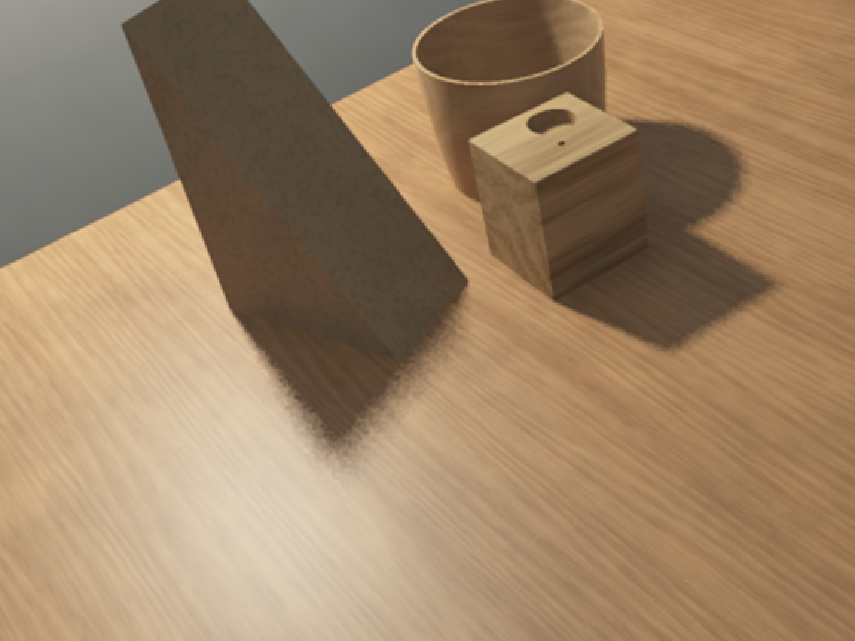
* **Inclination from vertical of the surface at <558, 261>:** 0 degrees
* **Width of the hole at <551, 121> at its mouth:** 2.7cm
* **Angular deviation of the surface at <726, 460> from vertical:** 90 degrees
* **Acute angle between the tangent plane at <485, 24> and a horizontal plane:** 88 degrees
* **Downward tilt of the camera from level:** 38 degrees
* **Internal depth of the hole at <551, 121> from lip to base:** 0.9cm
